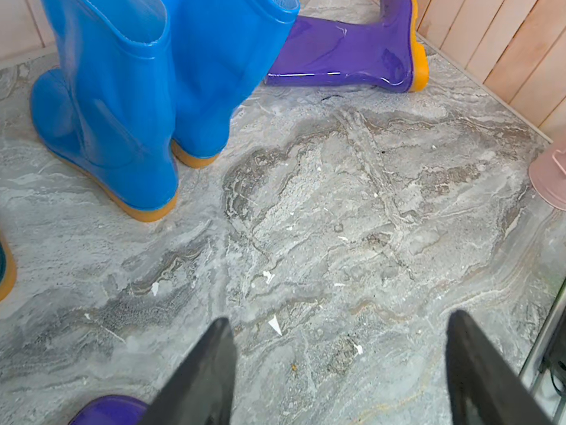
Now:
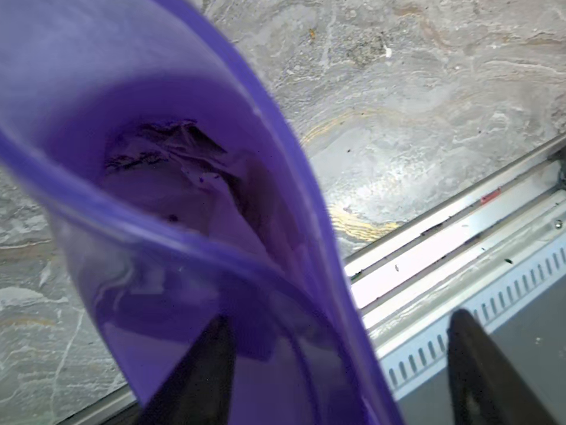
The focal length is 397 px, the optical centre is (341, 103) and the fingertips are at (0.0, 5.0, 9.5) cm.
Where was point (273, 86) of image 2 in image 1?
out of view
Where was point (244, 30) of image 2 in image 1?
[238, 394]
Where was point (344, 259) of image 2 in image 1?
out of view
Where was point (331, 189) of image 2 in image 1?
out of view
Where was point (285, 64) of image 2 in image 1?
[280, 407]
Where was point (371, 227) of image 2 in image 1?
out of view
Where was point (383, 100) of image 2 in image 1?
[372, 396]
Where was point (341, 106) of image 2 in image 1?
[339, 422]
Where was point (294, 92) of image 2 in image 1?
out of view
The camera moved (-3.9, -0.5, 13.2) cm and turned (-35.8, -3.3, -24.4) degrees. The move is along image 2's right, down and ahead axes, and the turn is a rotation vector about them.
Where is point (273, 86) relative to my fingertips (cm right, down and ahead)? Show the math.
Match in image 1: out of view, so can't triangulate
Depth by eye ≈ 32.2 cm
Right of the camera = (x - centre x) × depth / focal length = (273 - 341) × 32.2 / 397 = -5.5 cm
Down from the camera = (y - centre y) × depth / focal length = (86 - 103) × 32.2 / 397 = -1.4 cm
Offset = (right, down, depth) - fingertips = (-5.5, -1.4, 32.2) - (0.0, 5.0, 9.5) = (-5.5, -6.4, 22.7) cm
Between the fingers? no
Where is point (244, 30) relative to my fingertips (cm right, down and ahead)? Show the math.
Match in image 1: (238, 394)
Lens distortion: small, but non-square pixels can throw off triangulation
Depth by eye ≈ 31.4 cm
Right of the camera ≈ -7.6 cm
Down from the camera ≈ -5.4 cm
Offset = (right, down, depth) - fingertips = (-7.6, -5.4, 31.4) - (0.0, 5.0, 9.5) = (-7.6, -10.4, 21.9) cm
Between the fingers? no
